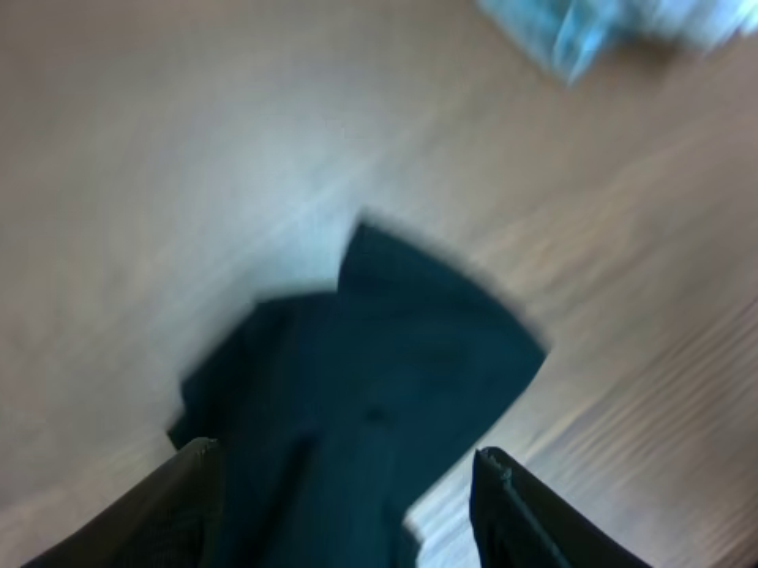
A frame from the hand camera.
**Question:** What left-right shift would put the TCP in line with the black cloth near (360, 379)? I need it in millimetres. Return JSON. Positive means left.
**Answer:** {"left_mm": -8}

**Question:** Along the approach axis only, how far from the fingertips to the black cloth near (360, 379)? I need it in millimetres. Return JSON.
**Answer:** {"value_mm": 279}

